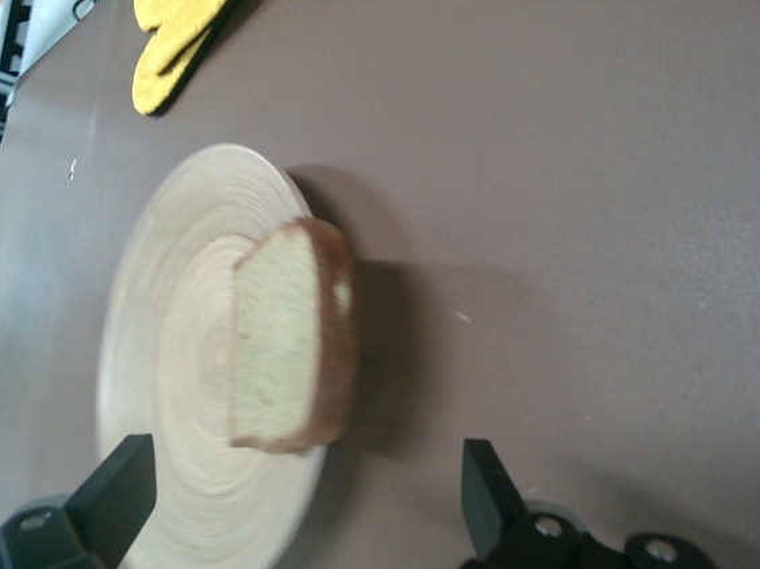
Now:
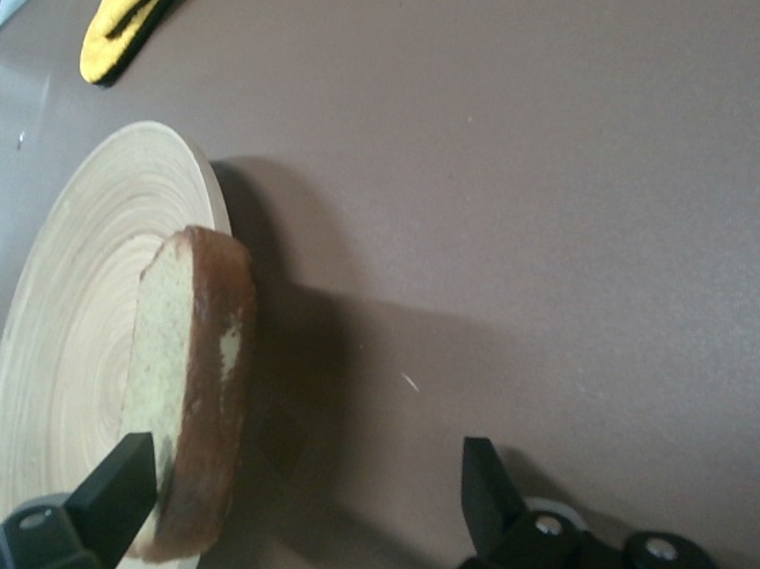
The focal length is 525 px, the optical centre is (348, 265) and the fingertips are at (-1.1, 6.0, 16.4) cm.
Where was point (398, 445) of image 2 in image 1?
[460, 363]
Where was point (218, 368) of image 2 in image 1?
[338, 308]
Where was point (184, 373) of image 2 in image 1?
[315, 313]
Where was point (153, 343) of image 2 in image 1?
[269, 306]
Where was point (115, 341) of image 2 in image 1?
[208, 326]
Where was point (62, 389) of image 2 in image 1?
[163, 372]
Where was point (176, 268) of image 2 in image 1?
[289, 248]
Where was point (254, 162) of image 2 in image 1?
[314, 169]
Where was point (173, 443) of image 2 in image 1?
[315, 359]
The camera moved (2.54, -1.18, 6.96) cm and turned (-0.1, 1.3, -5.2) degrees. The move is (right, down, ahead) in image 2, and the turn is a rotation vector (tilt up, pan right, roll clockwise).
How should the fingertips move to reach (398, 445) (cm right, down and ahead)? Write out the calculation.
In image 1: (460, 363)
Lens distortion: small
Without the rotation = (460, 363) rotated by (0.1, -1.3, 5.2) degrees = (438, 371)
Disparity in y = 371 - 445 = -74 px
Pixels from centre = 371 - 265 = 106 px
Depth = (focal length * move down - pixels from centre * move ahead) / disparity = (525 * (-1.18) - 106 * 6.96) / (-74) = (-619.5 - 737.76) / (-74) = -1357.26 / (-74) = 18.3 cm
Right of the camera = (x - centre x) * depth / focal length = (398 - 348) * 18.3 / 525 = 1.7 cm
Down from the camera = (y - centre y) * depth / focal length = (445 - 265) * 18.3 / 525 = 6.3 cm
Offset = (right, down, depth) - fingertips = (1.7, 6.3, 18.3) - (-1.1, 6.0, 16.4) = (2.8, 0.3, 1.9) cm
Between the fingers? no
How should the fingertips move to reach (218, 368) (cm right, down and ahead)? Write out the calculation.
In image 1: (338, 308)
Lens distortion: small
Without the rotation = (338, 308) rotated by (0.1, -1.3, 5.2) degrees = (322, 305)
Disparity in x = 322 - 218 = 104 px
Pixels from centre = 322 - 348 = -26 px
Depth = (focal length * move right - pixels from centre * move ahead) / disparity = (525 * 2.54 - (-26) * 6.96) / 104 = (1333.5 - (-180.96)) / 104 = 1514.46 / 104 = 14.6 cm
Right of the camera = (x - centre x) * depth / focal length = (218 - 348) * 14.6 / 525 = -3.6 cm
Down from the camera = (y - centre y) * depth / focal length = (368 - 265) * 14.6 / 525 = 2.9 cm
Offset = (right, down, depth) - fingertips = (-3.6, 2.9, 14.6) - (-1.1, 6.0, 16.4) = (-2.5, -3.1, -1.8) cm
Between the fingers? no
